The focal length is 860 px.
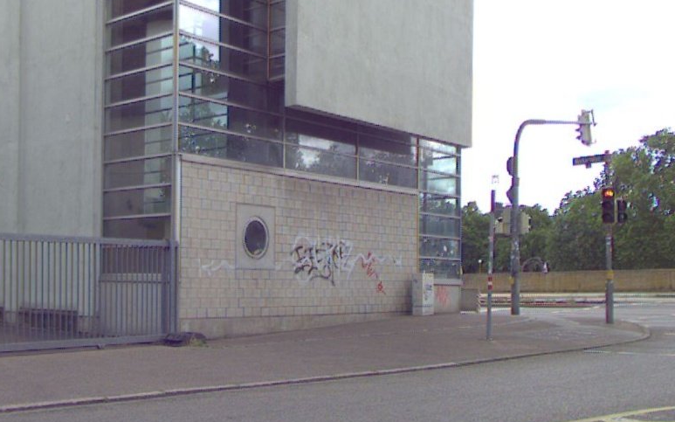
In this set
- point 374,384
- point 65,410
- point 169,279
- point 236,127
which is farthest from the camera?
point 236,127

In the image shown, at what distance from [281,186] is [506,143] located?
10.1m

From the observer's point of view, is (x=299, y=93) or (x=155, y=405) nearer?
(x=155, y=405)

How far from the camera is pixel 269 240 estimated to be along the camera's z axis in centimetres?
1981

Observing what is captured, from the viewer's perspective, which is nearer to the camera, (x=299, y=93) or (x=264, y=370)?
(x=264, y=370)

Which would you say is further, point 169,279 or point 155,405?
point 169,279

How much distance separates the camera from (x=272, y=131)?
2027 centimetres

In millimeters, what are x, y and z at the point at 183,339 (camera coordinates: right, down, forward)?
(-2950, 2364, 16250)

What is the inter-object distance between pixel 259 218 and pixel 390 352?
5.79m

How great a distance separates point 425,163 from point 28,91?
37.4ft

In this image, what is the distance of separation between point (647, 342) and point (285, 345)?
6573 mm

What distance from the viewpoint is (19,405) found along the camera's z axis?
9.11 meters

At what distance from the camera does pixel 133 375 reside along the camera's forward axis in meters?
11.2

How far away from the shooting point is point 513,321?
2042 centimetres

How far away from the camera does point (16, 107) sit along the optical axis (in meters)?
20.3

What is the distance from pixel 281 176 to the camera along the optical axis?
2023 centimetres

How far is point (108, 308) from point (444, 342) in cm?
712

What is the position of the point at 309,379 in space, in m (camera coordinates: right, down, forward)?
(-0.39, 2.14, 11.42)

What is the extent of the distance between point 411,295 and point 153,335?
9298 millimetres

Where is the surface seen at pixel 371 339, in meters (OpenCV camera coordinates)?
(0.60, 2.37, 16.76)

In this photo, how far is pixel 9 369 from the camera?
1133 centimetres

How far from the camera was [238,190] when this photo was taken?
19.0 metres

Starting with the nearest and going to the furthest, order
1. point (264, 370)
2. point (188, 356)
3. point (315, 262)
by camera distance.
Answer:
1. point (264, 370)
2. point (188, 356)
3. point (315, 262)
